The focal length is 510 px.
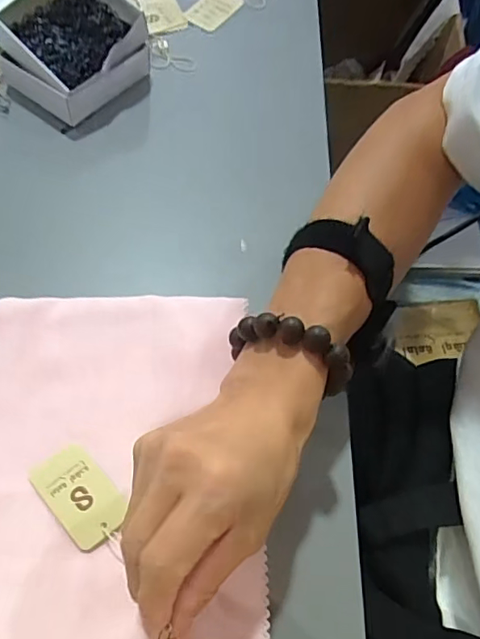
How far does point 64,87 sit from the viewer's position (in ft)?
1.59

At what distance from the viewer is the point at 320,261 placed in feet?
1.04

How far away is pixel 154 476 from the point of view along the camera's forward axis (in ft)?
0.73

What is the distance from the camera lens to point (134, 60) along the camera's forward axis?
53.1 cm

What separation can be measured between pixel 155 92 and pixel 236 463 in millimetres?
450

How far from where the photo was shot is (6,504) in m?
0.29

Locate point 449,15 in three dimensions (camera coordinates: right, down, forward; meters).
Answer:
(0.329, -0.464, 0.990)

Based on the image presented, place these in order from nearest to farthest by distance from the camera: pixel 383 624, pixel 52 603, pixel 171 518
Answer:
pixel 171 518, pixel 52 603, pixel 383 624

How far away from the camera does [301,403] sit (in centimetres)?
28.0

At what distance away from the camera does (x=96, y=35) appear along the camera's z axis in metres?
0.53

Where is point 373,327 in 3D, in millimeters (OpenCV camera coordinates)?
(83, 11, 342)

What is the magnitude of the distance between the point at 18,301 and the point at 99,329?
6.3 cm

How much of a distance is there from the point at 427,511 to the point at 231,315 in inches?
7.70

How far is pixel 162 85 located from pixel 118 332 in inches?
12.06

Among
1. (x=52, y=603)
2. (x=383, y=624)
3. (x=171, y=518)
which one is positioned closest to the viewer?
(x=171, y=518)

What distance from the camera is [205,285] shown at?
0.69m

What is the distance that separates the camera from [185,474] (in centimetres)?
21.7

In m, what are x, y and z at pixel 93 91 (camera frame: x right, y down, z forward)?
(-0.135, -0.194, 0.503)

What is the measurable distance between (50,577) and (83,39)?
0.47m

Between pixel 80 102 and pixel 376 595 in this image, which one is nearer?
pixel 376 595

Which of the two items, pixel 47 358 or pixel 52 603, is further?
pixel 47 358

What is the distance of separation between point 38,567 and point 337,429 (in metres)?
0.22

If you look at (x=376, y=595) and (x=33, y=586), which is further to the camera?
(x=376, y=595)
